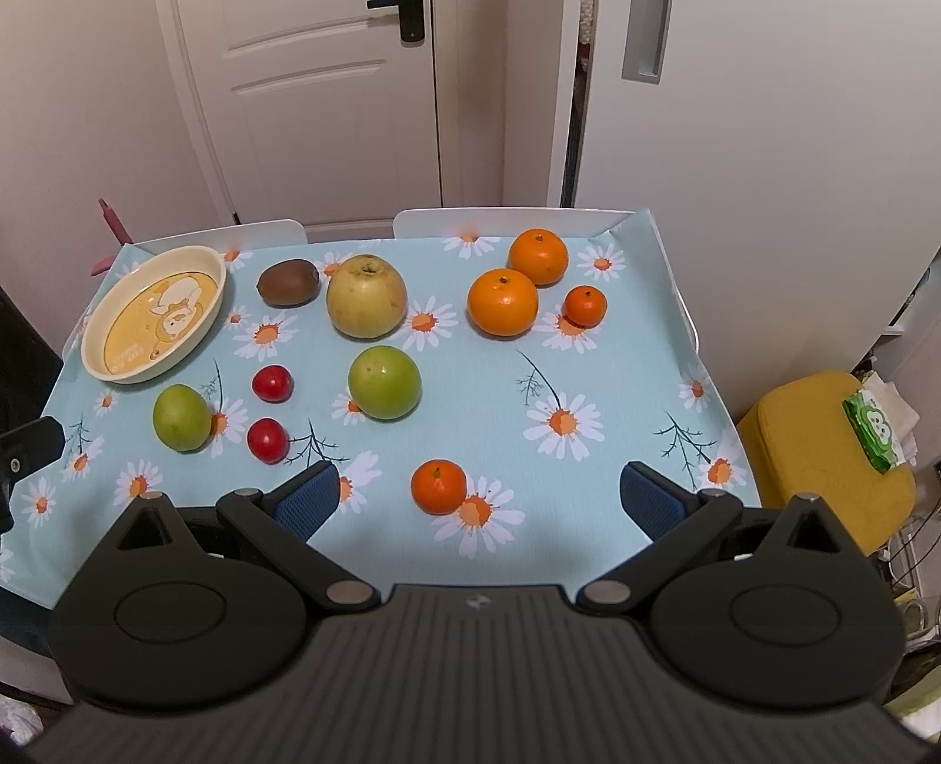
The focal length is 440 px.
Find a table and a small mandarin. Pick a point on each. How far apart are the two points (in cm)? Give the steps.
Table: pixel (589, 377), depth ≈ 35.8 cm
Small mandarin: pixel (586, 306), depth ≈ 37.7 cm
Offset in the image plane ≈ 6.1 cm
Depth offset = 37.7 - 35.8 = 1.9 cm
Distance = sqrt(offset in the image plane^2 + depth offset^2) = sqrt(6.1^2 + 1.9^2) = 6.4 cm
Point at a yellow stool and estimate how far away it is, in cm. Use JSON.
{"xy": [824, 453], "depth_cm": 63.5}
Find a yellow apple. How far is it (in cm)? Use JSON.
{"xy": [366, 295], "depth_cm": 34.7}
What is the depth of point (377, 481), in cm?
30.1
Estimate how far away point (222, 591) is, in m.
0.050
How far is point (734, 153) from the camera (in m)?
0.447
